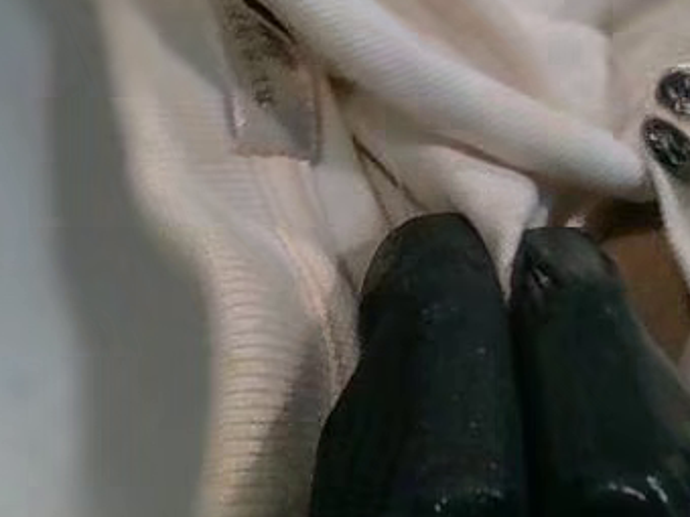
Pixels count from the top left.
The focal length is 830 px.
(1) The spot at pixel (530, 157) is how far from the camera? Use a full sentence.
Solution: From the viewpoint of this photo, the spot at pixel (530, 157) is 94 millimeters away.
(2) What's the camera depth reading for the spot at pixel (419, 106)? Use a full sentence.
Solution: The spot at pixel (419, 106) lies at roughly 92 millimeters from the camera.
(3) If I'm looking through this camera, how far away is the spot at pixel (333, 15)? Use a full sentence.
Solution: The depth of the spot at pixel (333, 15) is 88 millimeters.
(4) Roughly how far is the spot at pixel (199, 21) from the spot at pixel (530, 157) in the actual scene? Use a full sentence.
Solution: Going straight from the spot at pixel (199, 21) to the spot at pixel (530, 157) covers 45 millimeters.
(5) Which of the spot at pixel (258, 359) and the spot at pixel (199, 21) is at the greater distance from the camera? Use a full sentence.
Solution: Given the spot at pixel (258, 359) and the spot at pixel (199, 21), the farther one from the lens is the spot at pixel (199, 21).
(6) What depth does the camera see the spot at pixel (333, 294) at? Use a full sentence.
Solution: The spot at pixel (333, 294) appears at a camera distance of 94 millimeters.
